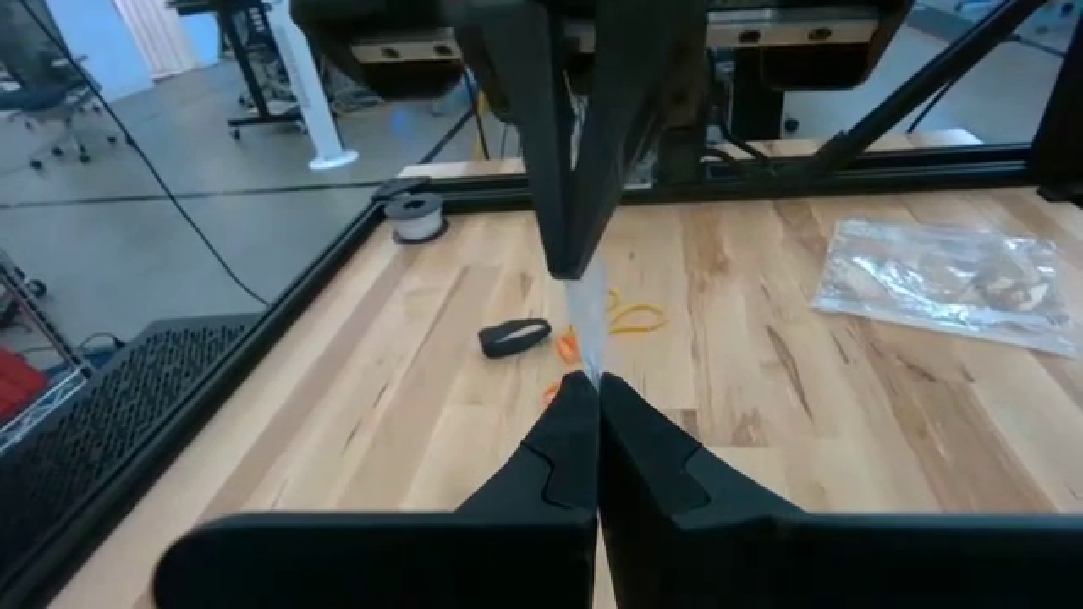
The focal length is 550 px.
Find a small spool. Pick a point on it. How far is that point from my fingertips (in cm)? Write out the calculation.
Where the fingertips would meet: pixel (596, 405), depth ~ 11.0 cm
Small spool: pixel (415, 212), depth ~ 62.3 cm
Ahead = object depth - fingertip depth = 62.3 - 11.0 = 51.3 cm
Right of the fingertips ~ -15.9 cm
Down from the fingertips ~ -13.0 cm
Distance = sqrt(ahead**2 + right**2 + down**2) = sqrt(51.3**2 + (-15.9)**2 + (-13.0)**2) = 55.3 cm
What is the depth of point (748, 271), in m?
0.490
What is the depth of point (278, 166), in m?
3.541
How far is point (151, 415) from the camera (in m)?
0.662
